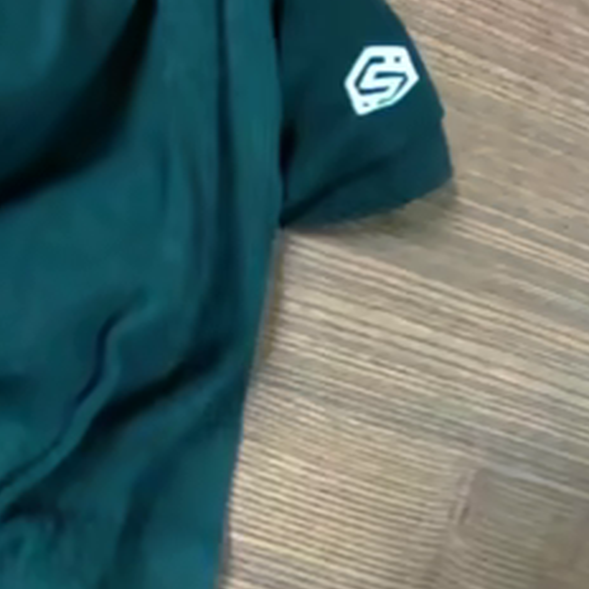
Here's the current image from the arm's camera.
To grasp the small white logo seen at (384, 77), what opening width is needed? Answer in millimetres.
approximately 18 mm
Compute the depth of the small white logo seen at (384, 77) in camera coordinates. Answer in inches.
approximately 8.2 in
